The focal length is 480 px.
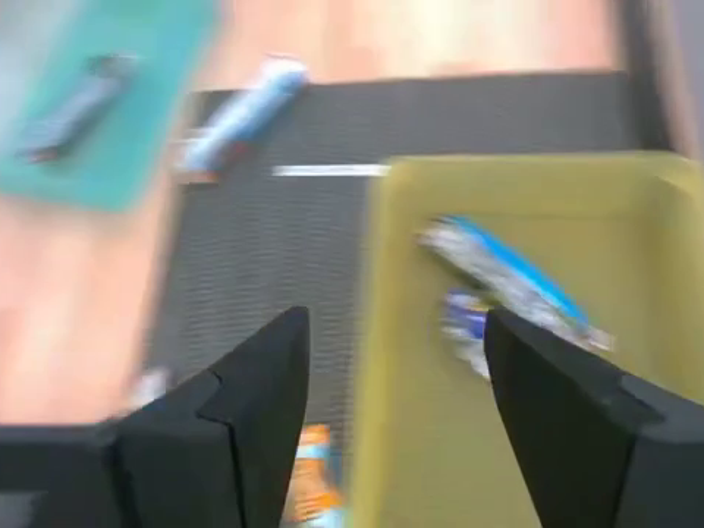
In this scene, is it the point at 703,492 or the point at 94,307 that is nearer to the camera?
the point at 703,492

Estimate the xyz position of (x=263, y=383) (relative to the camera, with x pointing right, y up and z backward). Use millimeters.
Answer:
(-13, -18, -71)

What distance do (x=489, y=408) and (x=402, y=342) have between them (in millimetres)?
68

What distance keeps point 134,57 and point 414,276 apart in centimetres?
37.1

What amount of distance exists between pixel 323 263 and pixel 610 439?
0.298 meters

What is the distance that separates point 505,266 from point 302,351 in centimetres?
23.2

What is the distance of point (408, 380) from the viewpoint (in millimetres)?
311

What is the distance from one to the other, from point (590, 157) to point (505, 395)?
23.6cm

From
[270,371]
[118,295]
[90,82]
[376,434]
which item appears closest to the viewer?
[270,371]

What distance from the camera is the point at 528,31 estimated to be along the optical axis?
39.4cm

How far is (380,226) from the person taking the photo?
289mm

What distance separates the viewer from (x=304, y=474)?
0.931ft

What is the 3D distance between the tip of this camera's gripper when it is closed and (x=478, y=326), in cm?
19.5

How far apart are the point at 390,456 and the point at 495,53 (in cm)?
32.6

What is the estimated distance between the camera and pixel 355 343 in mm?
328

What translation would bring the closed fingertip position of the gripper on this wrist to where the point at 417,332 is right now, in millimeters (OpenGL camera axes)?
(34, -28, -212)

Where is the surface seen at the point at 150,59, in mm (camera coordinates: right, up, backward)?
(-202, 205, -470)

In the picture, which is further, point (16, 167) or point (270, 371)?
point (16, 167)

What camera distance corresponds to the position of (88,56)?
1.611 feet

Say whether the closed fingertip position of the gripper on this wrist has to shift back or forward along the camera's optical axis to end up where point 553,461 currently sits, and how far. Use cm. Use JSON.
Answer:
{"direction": "back", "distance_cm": 3.2}

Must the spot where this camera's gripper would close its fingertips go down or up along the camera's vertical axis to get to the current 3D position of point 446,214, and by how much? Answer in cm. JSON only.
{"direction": "up", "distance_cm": 5.2}

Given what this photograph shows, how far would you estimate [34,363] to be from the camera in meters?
0.372

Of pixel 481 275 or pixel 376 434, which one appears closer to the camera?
pixel 376 434

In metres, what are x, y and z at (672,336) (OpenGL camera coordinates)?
(0.192, -0.043, -0.281)

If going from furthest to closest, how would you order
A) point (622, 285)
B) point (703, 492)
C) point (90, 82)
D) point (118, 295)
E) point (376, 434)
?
point (90, 82)
point (118, 295)
point (622, 285)
point (376, 434)
point (703, 492)

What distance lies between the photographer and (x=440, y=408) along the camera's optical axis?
302 mm

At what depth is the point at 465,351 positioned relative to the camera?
0.304 metres
